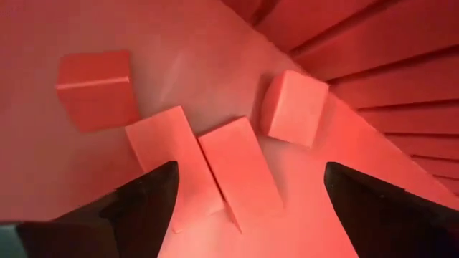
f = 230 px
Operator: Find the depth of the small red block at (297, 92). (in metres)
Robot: 0.135 m
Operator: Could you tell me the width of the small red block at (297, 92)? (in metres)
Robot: 0.034 m
